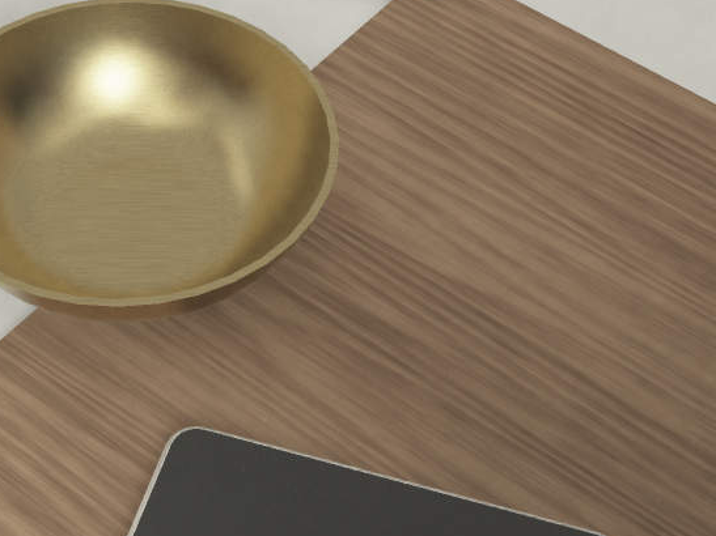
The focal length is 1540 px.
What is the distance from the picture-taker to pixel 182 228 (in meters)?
0.56

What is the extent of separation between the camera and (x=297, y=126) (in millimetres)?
554

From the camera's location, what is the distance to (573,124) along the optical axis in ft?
1.99

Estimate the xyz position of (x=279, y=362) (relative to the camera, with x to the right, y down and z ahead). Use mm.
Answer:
(-27, 32, 526)

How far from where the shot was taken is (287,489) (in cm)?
48.5

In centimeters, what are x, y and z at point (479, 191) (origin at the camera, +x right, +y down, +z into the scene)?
(4.6, -2.9, 58.2)

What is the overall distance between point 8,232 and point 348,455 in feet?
0.48

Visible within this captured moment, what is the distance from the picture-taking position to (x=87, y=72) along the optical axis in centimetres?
57.5

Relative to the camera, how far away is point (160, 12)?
0.57 metres

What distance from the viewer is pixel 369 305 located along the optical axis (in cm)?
54.4

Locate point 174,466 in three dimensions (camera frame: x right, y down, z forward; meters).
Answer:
(-0.058, 0.063, 0.488)

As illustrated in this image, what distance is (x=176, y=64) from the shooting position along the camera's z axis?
0.58m

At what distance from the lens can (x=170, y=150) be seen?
578 millimetres

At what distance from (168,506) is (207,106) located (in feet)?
0.55
